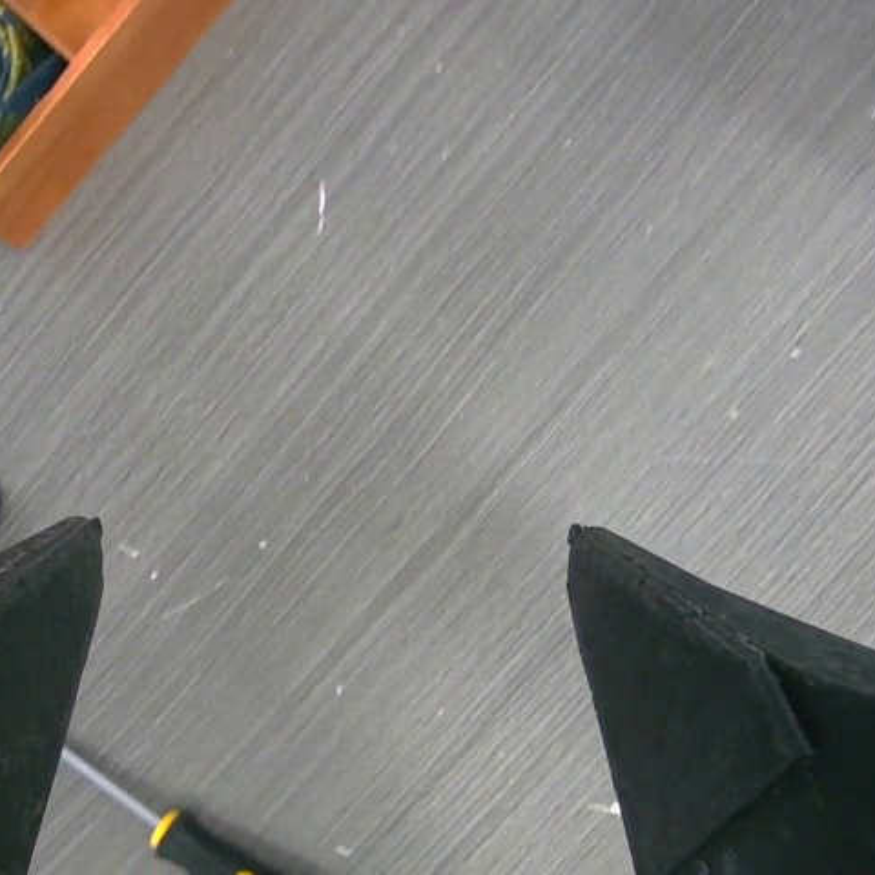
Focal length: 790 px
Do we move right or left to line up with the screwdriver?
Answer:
Should be left.
